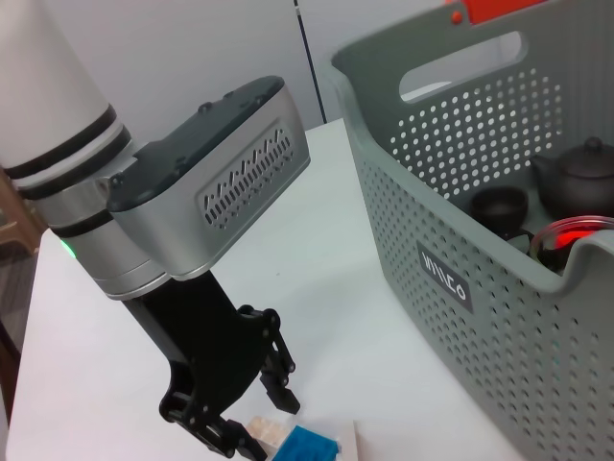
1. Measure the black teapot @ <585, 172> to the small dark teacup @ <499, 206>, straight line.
approx. 0.073 m
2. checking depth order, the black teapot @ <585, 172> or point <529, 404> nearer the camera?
point <529, 404>
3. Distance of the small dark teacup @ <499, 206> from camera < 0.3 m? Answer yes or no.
no
